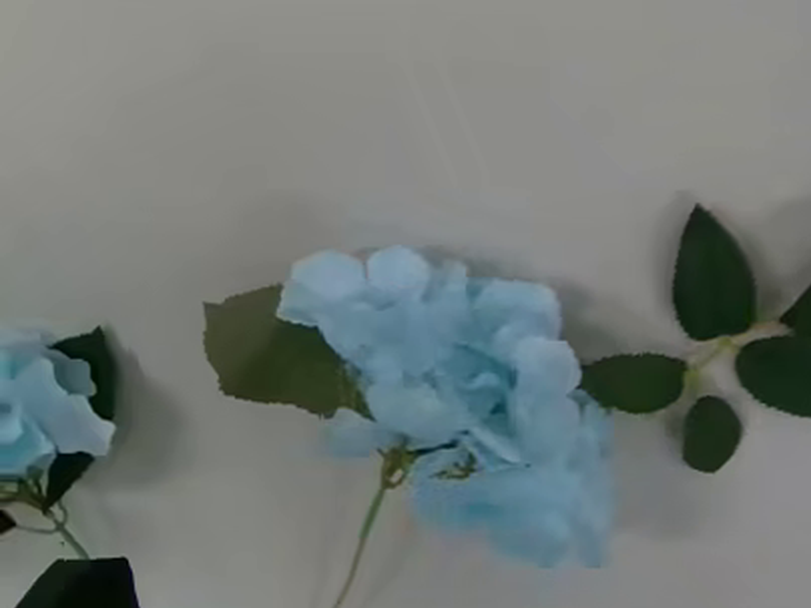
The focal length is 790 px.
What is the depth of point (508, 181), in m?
0.33
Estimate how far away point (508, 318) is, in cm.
32.0
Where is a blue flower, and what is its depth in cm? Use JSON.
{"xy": [486, 400], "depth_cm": 30.0}
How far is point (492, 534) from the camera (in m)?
0.29
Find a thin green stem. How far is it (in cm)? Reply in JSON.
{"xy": [386, 484], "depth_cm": 36.3}
